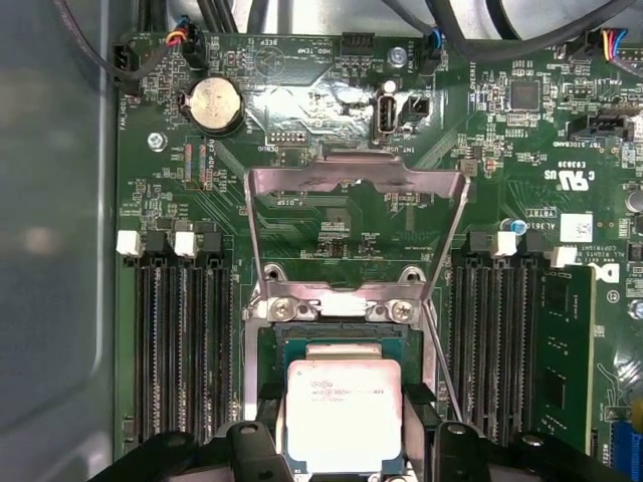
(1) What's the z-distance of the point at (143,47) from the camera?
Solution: Roughly 15.7 cm.
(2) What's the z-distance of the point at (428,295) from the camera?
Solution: Roughly 15.8 cm.
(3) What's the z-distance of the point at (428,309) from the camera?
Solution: Roughly 15.7 cm.
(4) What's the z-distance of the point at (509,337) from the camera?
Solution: Roughly 15.8 cm.
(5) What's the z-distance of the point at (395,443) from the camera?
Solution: Roughly 14.6 cm.
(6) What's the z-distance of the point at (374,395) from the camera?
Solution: Roughly 14.6 cm.
